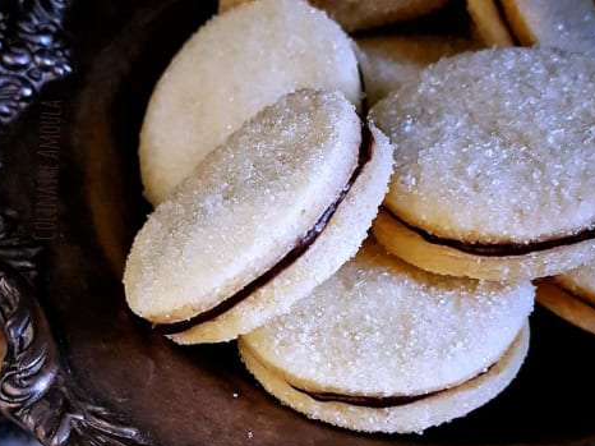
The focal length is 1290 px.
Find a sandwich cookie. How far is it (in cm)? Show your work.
Position in the image: (393, 346)
Endpoints: (245, 362), (526, 331)
Apparent size = √((526 - 245)² + (362 - 331)²) = 283 px
Real size ≈ 5.3 cm
Distance = focal length · real size / apparent size = 1290 · 5.3 / 283 = 24.2 cm
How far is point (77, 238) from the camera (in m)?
0.26
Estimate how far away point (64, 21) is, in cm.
28.7
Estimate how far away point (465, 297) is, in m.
0.24
